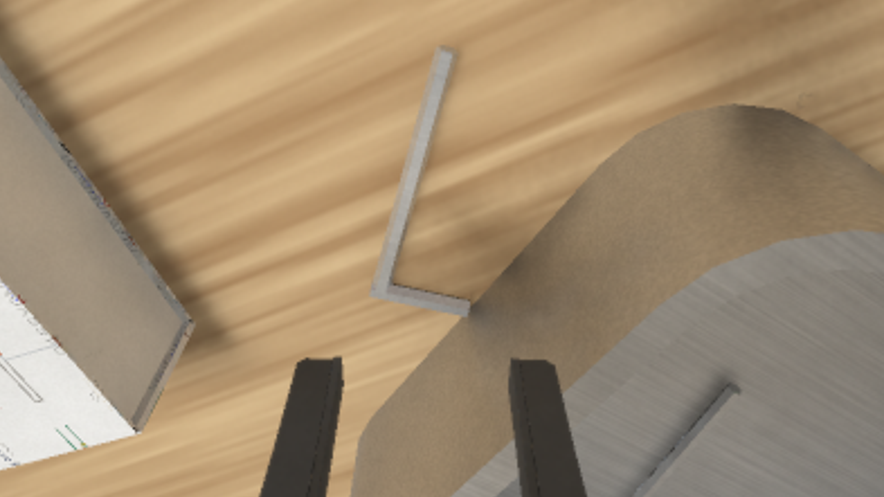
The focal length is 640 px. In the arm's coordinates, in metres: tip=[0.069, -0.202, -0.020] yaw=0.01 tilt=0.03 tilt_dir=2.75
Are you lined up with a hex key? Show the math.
Hex key: pixel (410, 194)
Where the gripper would land: (435, 167)
Error right in the picture ≈ -0.006 m
Error up in the picture ≈ -0.005 m
Picture right, in the arm's axes = (cos(yaw), sin(yaw)) = (cos(0.01), sin(0.01)) = (1.000, 0.010)
Picture up, in the arm's axes = (-sin(yaw), cos(yaw)) = (-0.010, 1.000)
Move = error right × picture right + error up × picture up = -0.006 × (1.000, 0.010) + (-0.005) × (-0.010, 1.000) = (-0.006, -0.005) m
New position = tip + move = (0.069, -0.202) + (-0.006, -0.005) = (0.063, -0.207) m
Length of the move = √((-0.006)² + (-0.005)²) = 0.008 m
Lined up (within 0.02 m)? 0.008 < 0.02, so yes
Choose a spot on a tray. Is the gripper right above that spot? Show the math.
Tray: pixel (813, 489)
Where the gripper would land: (435, 167)
Error right in the picture ≈ 0.113 m
Error up in the picture ≈ -0.102 m
Picture right, in the arm's axes = (cos(yaw), sin(yaw)) = (cos(0.01), sin(0.01)) = (1.000, 0.010)
Picture up, in the arm's axes = (-sin(yaw), cos(yaw)) = (-0.010, 1.000)
Move = error right × picture right + error up × picture up = 0.113 × (1.000, 0.010) + (-0.102) × (-0.010, 1.000) = (0.114, -0.101) m
New position = tip + move = (0.069, -0.202) + (0.114, -0.101) = (0.183, -0.303) m
Length of the move = √(0.114² + (-0.101)²) = 0.152 m
Lined up (within 0.02 m)? 0.152 ≥ 0.02, so no
